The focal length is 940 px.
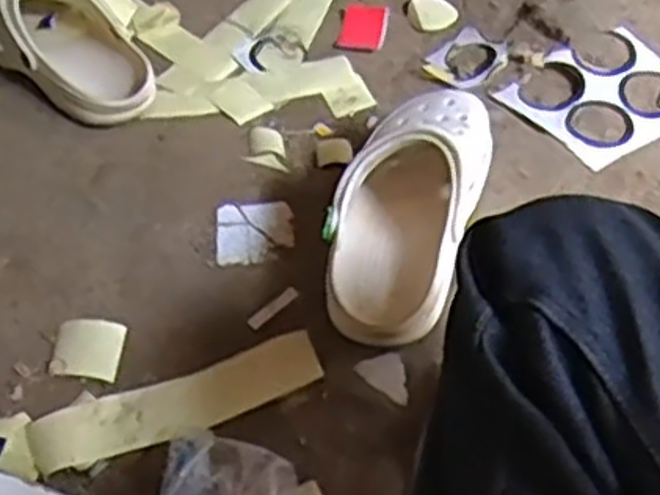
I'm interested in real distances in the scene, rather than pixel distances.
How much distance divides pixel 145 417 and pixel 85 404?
42mm

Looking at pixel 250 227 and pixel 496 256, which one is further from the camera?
pixel 250 227

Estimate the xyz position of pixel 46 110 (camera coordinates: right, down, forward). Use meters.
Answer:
(-0.251, -0.122, 0.836)

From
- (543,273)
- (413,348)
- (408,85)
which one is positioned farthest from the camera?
(408,85)

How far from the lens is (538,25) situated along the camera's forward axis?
876 millimetres

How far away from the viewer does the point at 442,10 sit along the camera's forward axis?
3.033 feet

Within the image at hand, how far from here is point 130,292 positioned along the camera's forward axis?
0.710 meters

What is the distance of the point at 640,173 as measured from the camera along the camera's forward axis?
75.2cm

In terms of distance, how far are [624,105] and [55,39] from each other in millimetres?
530

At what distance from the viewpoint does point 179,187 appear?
78.2cm

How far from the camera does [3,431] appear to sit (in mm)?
641

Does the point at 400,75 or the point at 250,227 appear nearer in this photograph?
the point at 250,227

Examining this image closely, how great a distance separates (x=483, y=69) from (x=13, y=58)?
42.7cm

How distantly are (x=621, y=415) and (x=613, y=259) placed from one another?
75mm

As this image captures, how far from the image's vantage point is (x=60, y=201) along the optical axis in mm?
774

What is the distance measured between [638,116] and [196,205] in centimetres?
38.1

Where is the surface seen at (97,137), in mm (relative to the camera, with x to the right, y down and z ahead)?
(-200, -95, 814)

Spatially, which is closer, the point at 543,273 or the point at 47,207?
the point at 543,273

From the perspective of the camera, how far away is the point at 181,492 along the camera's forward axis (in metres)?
0.569

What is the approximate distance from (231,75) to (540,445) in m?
0.569

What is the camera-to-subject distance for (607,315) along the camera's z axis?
0.419 meters

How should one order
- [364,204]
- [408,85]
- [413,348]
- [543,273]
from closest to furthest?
1. [543,273]
2. [413,348]
3. [364,204]
4. [408,85]

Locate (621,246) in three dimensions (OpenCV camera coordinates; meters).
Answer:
(0.138, 0.000, 0.439)
